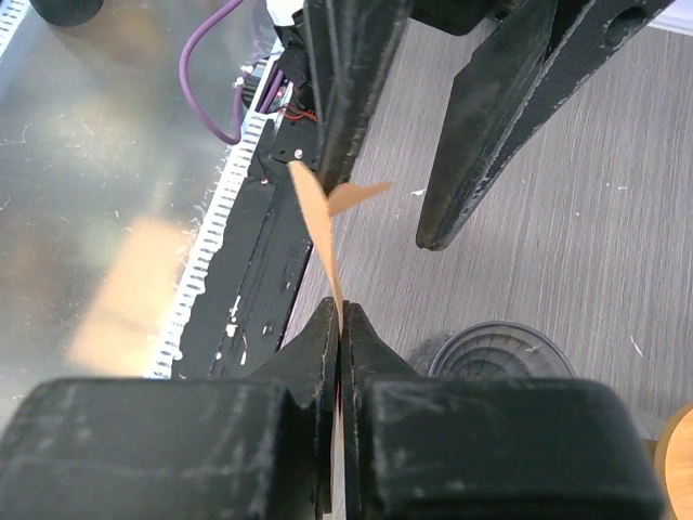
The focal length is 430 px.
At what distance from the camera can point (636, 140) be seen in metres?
0.518

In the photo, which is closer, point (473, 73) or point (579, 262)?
point (473, 73)

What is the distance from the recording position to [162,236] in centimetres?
48.8

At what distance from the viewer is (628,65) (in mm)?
543

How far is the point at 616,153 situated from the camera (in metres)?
0.513

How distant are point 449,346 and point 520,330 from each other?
5.2 centimetres

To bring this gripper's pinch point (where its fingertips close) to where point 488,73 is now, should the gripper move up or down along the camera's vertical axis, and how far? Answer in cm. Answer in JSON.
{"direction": "up", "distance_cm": 7.5}

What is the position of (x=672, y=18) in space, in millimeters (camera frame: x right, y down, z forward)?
(432, -320, 560)

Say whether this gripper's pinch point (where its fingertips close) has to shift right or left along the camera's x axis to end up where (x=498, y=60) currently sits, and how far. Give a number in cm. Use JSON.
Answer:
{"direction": "right", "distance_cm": 4.7}

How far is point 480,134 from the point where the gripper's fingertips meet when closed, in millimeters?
73

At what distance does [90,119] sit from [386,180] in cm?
37.7

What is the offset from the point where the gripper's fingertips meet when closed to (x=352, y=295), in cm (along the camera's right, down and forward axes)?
(0.8, 2.2, 32.4)

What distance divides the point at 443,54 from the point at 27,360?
610 mm

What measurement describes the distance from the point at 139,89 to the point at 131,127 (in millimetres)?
54

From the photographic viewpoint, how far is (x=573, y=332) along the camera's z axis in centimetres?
46.2

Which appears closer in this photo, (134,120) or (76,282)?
(76,282)

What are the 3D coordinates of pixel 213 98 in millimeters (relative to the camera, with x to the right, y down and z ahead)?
(-170, -204, 533)

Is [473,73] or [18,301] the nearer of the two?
[473,73]

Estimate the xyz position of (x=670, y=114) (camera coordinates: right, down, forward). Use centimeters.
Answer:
(40.4, -18.2, 52.6)

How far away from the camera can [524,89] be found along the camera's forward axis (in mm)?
112

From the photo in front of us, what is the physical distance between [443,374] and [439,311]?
166 mm

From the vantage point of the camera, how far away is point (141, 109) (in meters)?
0.528

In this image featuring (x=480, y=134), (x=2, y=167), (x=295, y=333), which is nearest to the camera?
(x=480, y=134)

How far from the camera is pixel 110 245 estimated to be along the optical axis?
1.594 feet

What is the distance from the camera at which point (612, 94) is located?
0.533 metres

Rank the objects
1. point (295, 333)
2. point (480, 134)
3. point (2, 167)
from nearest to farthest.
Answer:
1. point (480, 134)
2. point (295, 333)
3. point (2, 167)

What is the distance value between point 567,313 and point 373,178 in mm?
268
